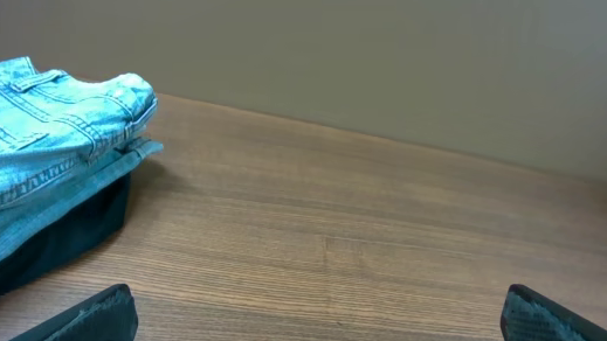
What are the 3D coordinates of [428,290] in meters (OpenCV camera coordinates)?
(0.118, 0.113, 0.352)

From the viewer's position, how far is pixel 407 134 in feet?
2.081

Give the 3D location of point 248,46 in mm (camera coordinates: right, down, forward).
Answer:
(-79, -181, 555)

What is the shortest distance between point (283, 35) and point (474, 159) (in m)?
0.384

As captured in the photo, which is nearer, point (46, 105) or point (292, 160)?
point (46, 105)

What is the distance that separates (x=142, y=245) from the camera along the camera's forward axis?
1.066 ft

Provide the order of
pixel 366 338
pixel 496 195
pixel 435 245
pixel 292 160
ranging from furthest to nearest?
pixel 496 195, pixel 292 160, pixel 435 245, pixel 366 338

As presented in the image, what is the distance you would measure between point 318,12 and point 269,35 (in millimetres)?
77

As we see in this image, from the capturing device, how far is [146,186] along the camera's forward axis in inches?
15.54

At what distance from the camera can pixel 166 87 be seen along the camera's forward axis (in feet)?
1.933

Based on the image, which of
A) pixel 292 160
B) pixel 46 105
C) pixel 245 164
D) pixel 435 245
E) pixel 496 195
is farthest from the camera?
pixel 496 195

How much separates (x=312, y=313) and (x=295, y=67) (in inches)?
15.03

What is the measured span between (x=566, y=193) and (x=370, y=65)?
0.395 meters

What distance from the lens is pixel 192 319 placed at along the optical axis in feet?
0.906

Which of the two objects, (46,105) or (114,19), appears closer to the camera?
(46,105)

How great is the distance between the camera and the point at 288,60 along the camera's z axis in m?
0.566

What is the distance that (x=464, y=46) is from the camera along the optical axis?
55.3cm

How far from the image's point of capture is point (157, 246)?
0.328 meters

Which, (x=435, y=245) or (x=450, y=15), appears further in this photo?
(x=450, y=15)

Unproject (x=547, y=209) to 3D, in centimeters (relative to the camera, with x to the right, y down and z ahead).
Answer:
(36.5, 5.9, 54.5)

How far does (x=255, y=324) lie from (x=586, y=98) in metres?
0.637

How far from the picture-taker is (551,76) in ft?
1.894

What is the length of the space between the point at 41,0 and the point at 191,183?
352 mm
